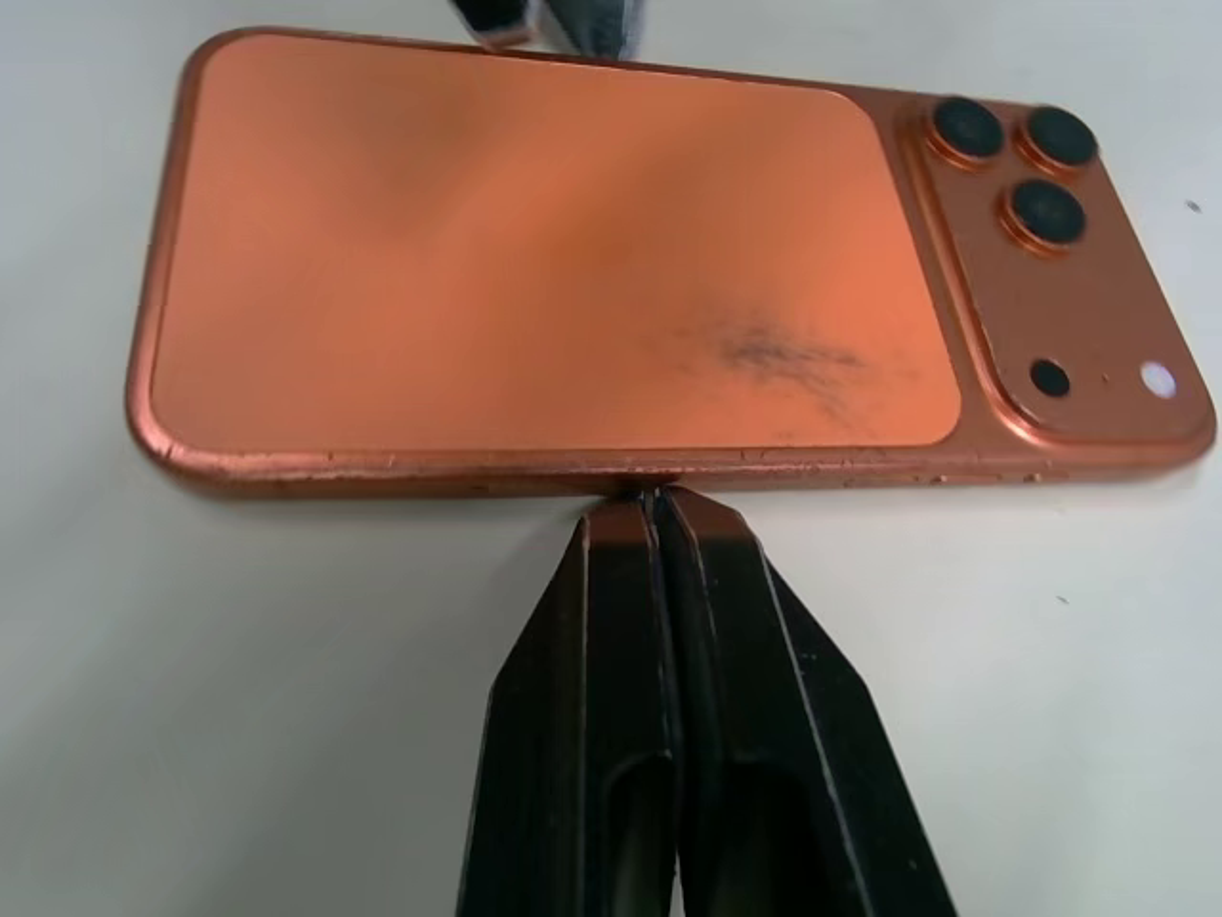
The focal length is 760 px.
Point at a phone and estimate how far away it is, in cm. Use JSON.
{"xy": [447, 268], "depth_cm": 9.8}
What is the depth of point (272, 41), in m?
0.105
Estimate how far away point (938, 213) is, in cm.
11.8
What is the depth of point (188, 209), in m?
0.094
